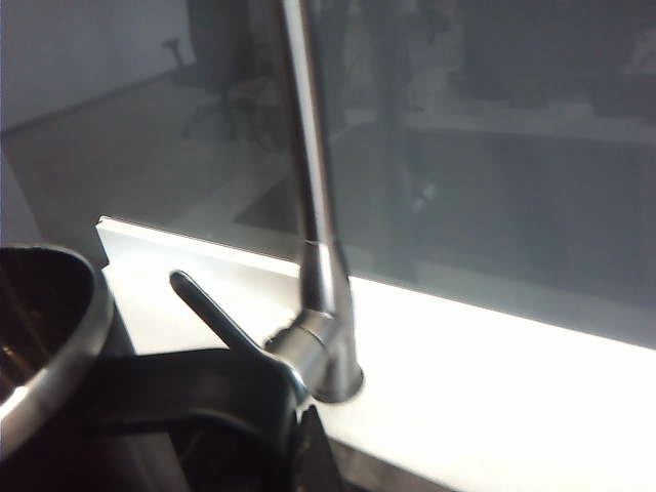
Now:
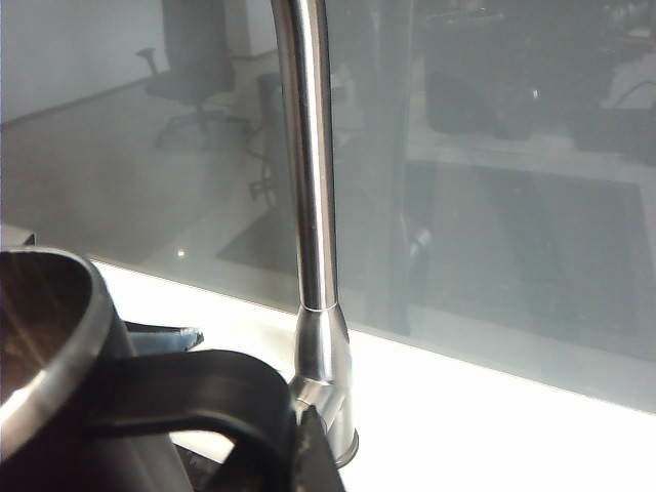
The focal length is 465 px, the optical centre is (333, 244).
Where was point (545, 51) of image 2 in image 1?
out of view
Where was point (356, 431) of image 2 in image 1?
[361, 370]
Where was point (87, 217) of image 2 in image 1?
[117, 182]
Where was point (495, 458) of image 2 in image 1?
[494, 394]
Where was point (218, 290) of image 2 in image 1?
[235, 246]
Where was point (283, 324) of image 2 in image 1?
[291, 272]
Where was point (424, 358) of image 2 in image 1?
[426, 301]
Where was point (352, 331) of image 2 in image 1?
[358, 279]
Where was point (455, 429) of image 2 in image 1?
[457, 369]
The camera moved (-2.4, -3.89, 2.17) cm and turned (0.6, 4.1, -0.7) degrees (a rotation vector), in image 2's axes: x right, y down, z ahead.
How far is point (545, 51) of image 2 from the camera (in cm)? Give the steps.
In image 1: out of view, so can't triangulate
Depth by eye ≈ 24.0 cm
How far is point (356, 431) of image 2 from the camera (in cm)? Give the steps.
In image 1: (361, 370)
Lens distortion: small
Without the rotation = (361, 370) rotated by (-0.6, -4.1, 0.7) degrees = (326, 375)
Disparity in y = 375 − 431 = -56 px
Pixels from centre = 375 − 244 = 131 px
Depth = (focal length × move down − pixels from centre × move ahead) / disparity = (465 × (-3.89) − 131 × 2.17) / (-56) = (-1808.85 − 284.27) / (-56) = -2093.12 / (-56) = 37.4 cm
